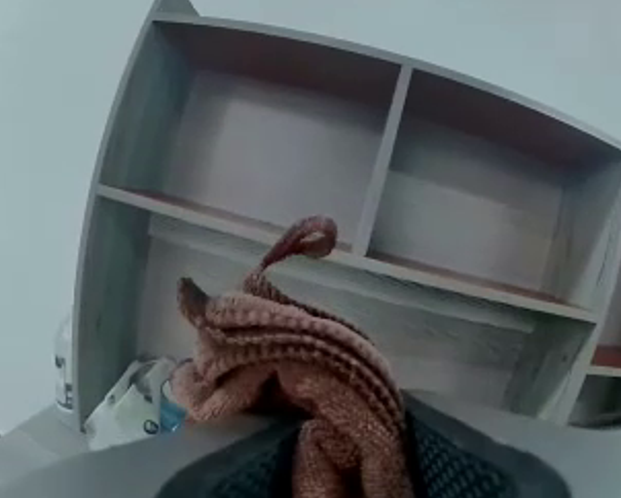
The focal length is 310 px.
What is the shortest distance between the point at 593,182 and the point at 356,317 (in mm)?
398

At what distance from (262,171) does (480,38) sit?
16.23 inches

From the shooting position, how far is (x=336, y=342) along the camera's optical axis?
0.095 m

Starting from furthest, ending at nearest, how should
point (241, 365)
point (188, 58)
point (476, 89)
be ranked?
1. point (188, 58)
2. point (476, 89)
3. point (241, 365)

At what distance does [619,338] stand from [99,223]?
0.830 metres

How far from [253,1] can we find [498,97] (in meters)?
0.416

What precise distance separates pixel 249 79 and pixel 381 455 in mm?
479

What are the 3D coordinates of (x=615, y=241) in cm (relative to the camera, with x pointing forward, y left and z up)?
(26.9, -36.6, 0.6)

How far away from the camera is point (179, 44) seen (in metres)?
0.357

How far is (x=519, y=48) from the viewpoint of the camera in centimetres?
38.7

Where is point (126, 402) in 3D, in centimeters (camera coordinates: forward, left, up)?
(35.6, 23.9, -19.4)

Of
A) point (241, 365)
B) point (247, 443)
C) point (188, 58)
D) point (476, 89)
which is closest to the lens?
point (247, 443)

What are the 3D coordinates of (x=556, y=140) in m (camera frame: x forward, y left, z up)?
(0.314, -0.315, 0.141)

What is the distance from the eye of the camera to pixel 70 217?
0.487 meters

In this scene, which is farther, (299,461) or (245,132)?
(245,132)

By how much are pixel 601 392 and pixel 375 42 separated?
0.743m

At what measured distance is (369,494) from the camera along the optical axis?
0.286ft

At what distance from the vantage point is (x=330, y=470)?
0.093m

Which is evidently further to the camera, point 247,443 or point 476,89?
point 476,89

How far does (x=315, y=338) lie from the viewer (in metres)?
0.095

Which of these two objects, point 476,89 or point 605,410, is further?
point 605,410

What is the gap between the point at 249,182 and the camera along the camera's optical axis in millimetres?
439

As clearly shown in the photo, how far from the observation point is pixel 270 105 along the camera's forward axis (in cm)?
42.8
